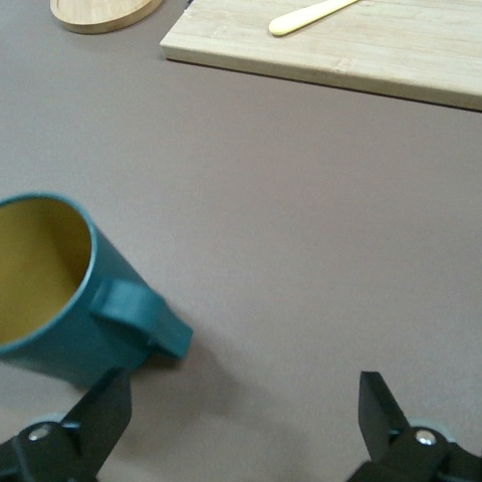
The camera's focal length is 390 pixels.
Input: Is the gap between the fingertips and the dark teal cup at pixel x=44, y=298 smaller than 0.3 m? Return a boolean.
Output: true
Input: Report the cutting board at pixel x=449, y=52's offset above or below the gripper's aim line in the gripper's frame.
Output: up: 21.2 cm
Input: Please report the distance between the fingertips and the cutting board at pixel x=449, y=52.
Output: ~32.6 cm
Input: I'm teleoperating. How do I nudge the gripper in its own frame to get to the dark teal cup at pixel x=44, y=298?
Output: left: 12.9 cm, up: 2.3 cm and forward: 7.6 cm
